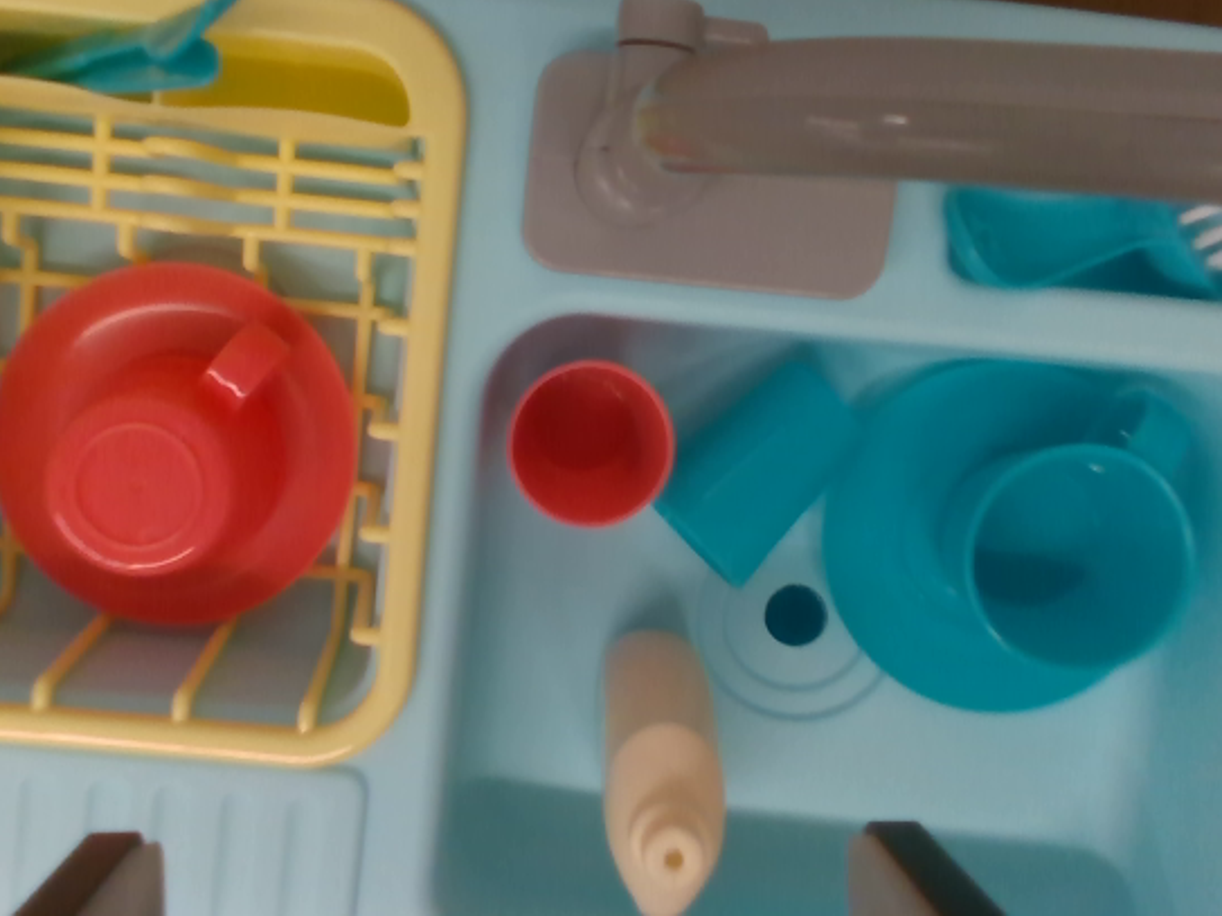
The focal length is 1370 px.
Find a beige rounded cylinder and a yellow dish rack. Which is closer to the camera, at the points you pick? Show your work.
Beige rounded cylinder: at (665, 797), depth ≈ 31.0 cm
Yellow dish rack: at (309, 172), depth ≈ 35.8 cm
Comparison: 31.0 < 35.8
Closer to the camera: beige rounded cylinder
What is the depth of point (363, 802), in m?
0.339
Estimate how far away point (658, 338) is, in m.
0.387
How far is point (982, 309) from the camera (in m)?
0.331
